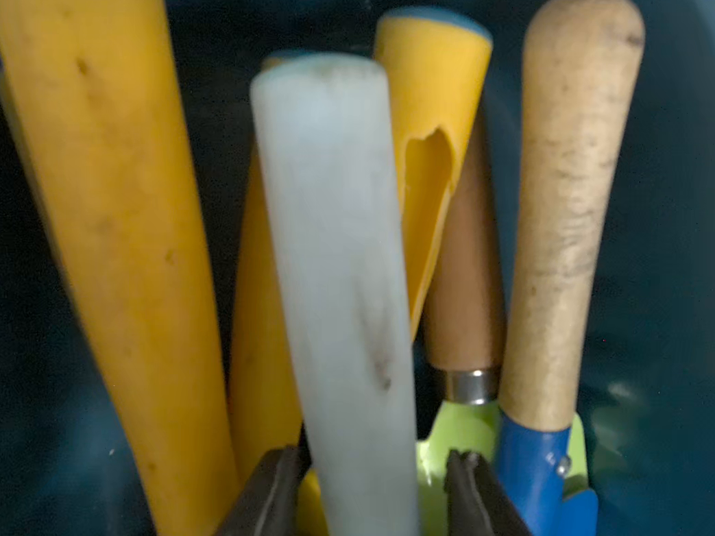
Query: Q: lateral offset of the shovel @ (x=321, y=96) from the end effector's fingertips. Measure in cm. Leave out the unit. Use signs: + is right.
Result: -0.7
Query: Quick one: in the hand's frame, is the shovel @ (x=321, y=96) up or down from the tool line, and how far (cm)? Leave out the unit. Count down as positive.
Result: -7.1
Query: What is the projected distance from the fingertips to the shovel @ (x=321, y=96) along the approach direction (cm)? Leave out the unit.
Result: 0.8
